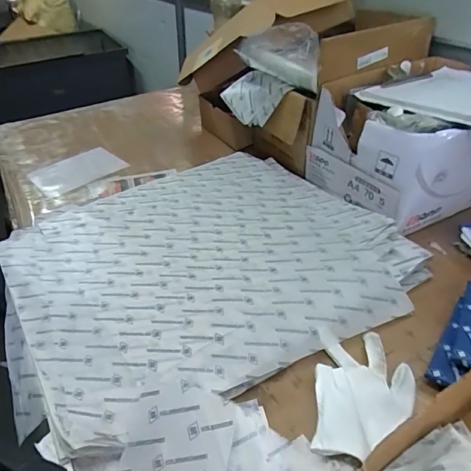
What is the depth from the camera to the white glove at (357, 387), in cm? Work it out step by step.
Edge pixels: (363, 335), (363, 461)
Actual span parallel to the image plane ≈ 15.0 cm
Span in the image = 461 − 335 = 126 px
Focal length ≈ 400 px
Depth = focal length × actual span / span in the image = 400 × 15.0 / 126 = 47.6 cm
